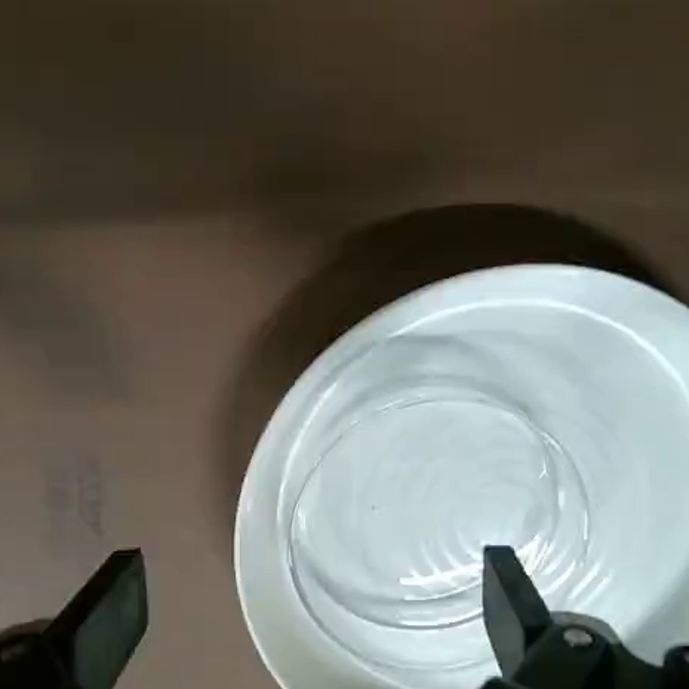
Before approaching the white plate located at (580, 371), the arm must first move 3.4 inches to the right and 1.7 inches up.
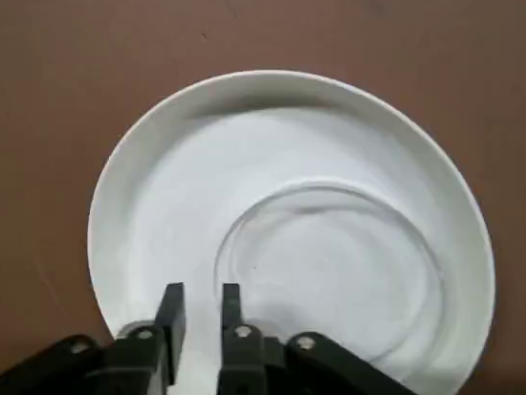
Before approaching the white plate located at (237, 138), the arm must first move 0.6 inches to the right and 2.7 inches up.
